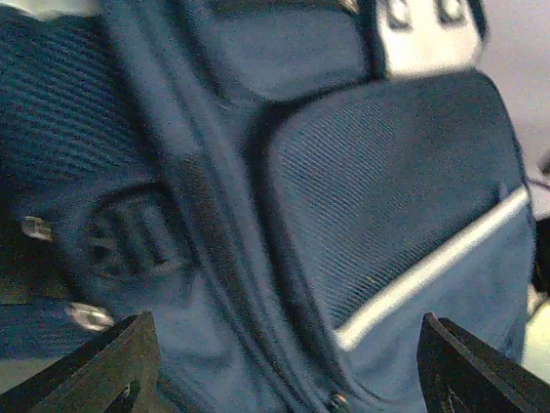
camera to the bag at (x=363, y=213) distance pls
0.18 metres
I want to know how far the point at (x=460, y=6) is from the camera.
0.28 metres
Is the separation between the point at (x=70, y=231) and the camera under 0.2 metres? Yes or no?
yes
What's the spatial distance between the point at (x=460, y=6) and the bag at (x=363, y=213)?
0.21 metres
